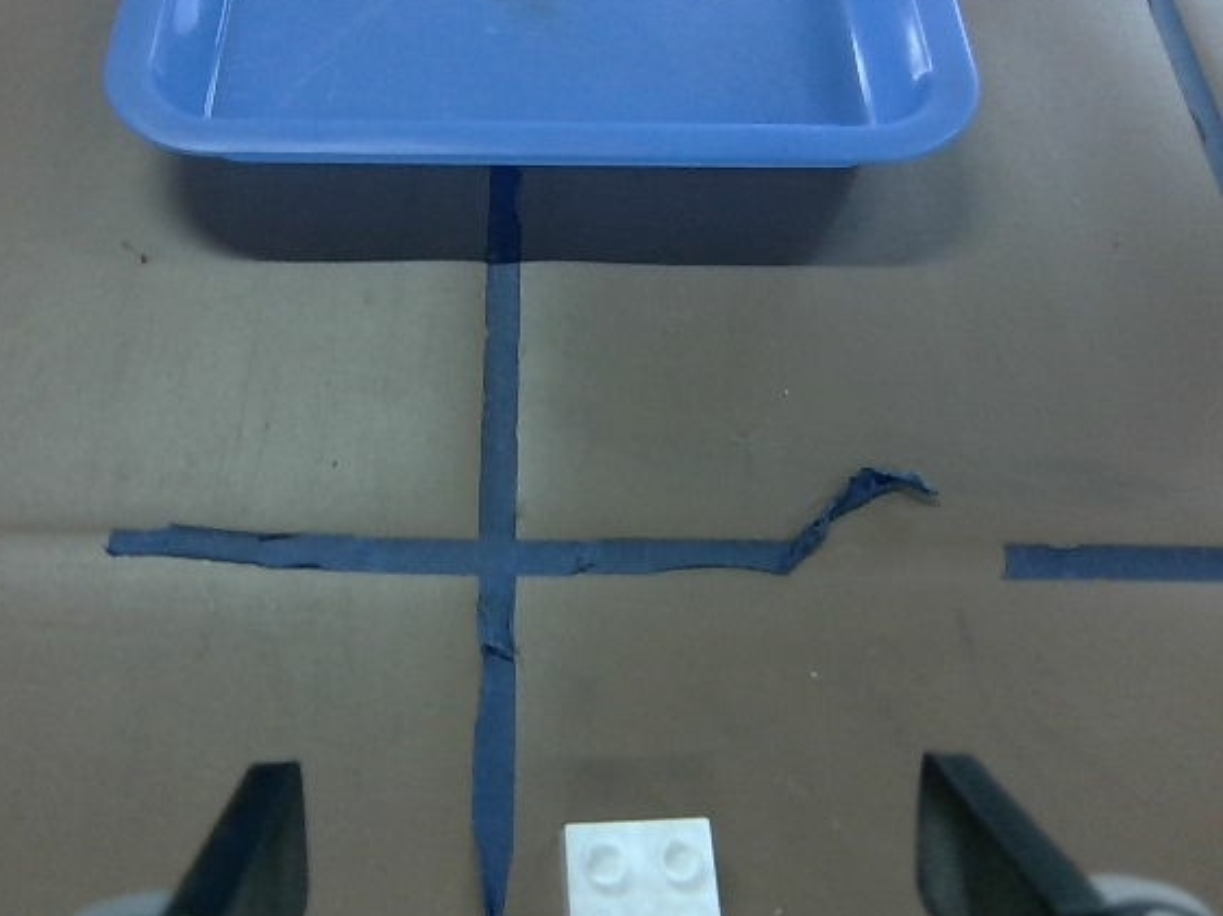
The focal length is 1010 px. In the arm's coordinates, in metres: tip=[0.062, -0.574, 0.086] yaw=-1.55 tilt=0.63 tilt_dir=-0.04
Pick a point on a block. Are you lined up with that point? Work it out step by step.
Block: pixel (640, 877)
Where the gripper would land if it went straight down: (576, 842)
Gap right in the image ≈ 0.014 m
Gap up in the image ≈ -0.007 m
Image right, in the arm's axes = (cos(yaw), sin(yaw)) = (cos(-1.55), sin(-1.55)) = (0.021, -1.000)
Image up, in the arm's axes = (-sin(yaw), cos(yaw)) = (1.000, 0.021)
Move = gap right * image right + gap up * image up = 0.014 * (0.021, -1.000) + (-0.007) * (1.000, 0.021) = (-0.007, -0.014) m
Goal = tip + move = (0.062, -0.574) + (-0.007, -0.014) = (0.055, -0.588) m
Distance to move = sqrt((-0.007)^2 + (-0.014)^2) = 0.016 m
Lined up (within 0.02 m)? 0.016 < 0.02, so yes
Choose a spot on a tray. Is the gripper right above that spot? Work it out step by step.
Tray: pixel (297, 29)
Where the gripper would land if it went straight down: (576, 842)
Gap right in the image ≈ -0.088 m
Gap up in the image ≈ 0.267 m
Image right, in the arm's axes = (cos(yaw), sin(yaw)) = (cos(-1.55), sin(-1.55)) = (0.021, -1.000)
Image up, in the arm's axes = (-sin(yaw), cos(yaw)) = (1.000, 0.021)
Move = gap right * image right + gap up * image up = -0.088 * (0.021, -1.000) + 0.267 * (1.000, 0.021) = (0.265, 0.094) m
Goal = tip + move = (0.062, -0.574) + (0.265, 0.094) = (0.327, -0.480) m
Distance to move = sqrt(0.265^2 + 0.094^2) = 0.281 m
Lined up (within 0.02 m)? 0.281 >= 0.02, so no
